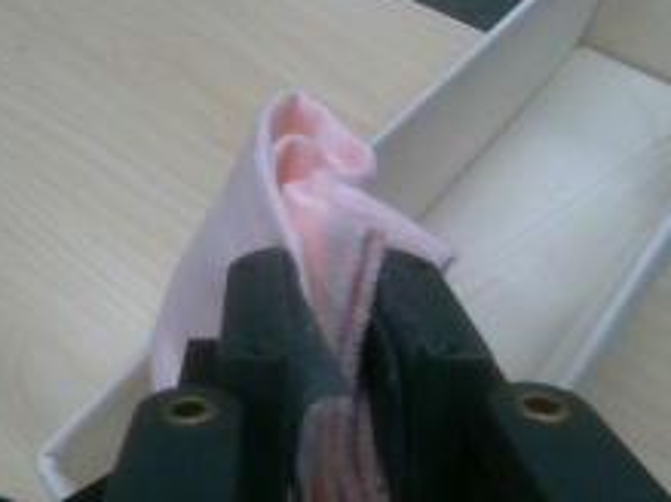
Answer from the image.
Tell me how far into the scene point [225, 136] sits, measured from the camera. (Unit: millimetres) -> roughly 381 mm
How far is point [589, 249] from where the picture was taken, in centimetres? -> roughly 32.9 cm
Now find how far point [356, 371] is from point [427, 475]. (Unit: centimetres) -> roughly 1.8 cm
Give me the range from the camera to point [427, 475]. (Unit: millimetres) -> roughly 78 mm
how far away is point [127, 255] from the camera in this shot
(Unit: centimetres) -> roughly 33.0 cm
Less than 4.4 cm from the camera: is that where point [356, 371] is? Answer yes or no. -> no
